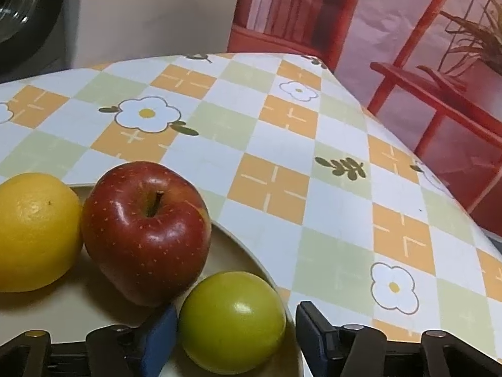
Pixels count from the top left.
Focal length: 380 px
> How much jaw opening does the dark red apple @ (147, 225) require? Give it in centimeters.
6.5 cm
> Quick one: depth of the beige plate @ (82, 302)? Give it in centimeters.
18.2 cm
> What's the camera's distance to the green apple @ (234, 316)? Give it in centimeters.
13.6 cm
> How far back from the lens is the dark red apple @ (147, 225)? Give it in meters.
0.157 m
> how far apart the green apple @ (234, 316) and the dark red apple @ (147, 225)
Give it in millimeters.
54 mm
